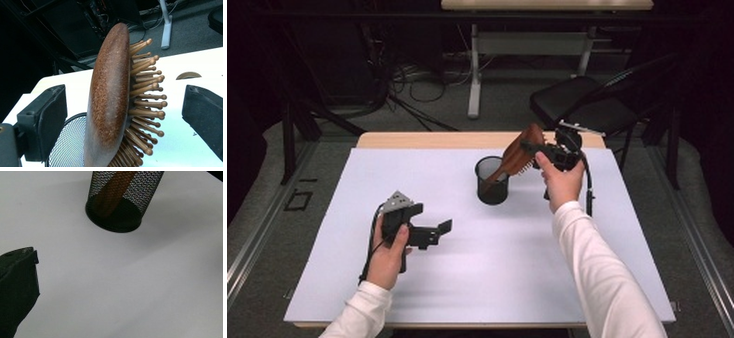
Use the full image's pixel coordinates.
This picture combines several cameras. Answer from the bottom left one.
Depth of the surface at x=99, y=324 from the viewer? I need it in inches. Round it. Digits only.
7
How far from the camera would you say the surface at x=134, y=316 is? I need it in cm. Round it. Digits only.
19
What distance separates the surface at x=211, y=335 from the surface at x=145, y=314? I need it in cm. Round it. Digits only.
7
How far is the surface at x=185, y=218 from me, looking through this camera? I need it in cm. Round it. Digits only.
33
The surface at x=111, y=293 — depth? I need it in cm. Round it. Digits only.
20
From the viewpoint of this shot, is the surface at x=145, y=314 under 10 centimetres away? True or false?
false
